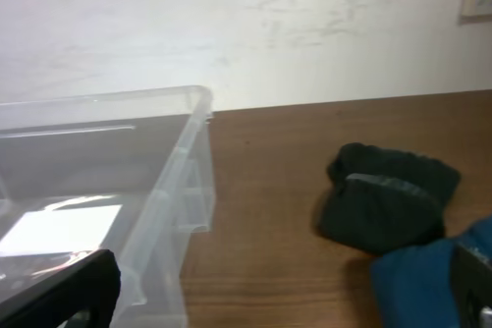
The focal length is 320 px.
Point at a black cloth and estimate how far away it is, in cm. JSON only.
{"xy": [394, 189], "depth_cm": 32.1}
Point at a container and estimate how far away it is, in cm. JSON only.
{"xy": [86, 180], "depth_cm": 40.4}
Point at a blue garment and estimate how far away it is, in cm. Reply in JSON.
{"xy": [411, 270], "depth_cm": 22.2}
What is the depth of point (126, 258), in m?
0.15
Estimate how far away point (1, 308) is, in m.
0.06
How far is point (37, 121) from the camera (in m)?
0.36
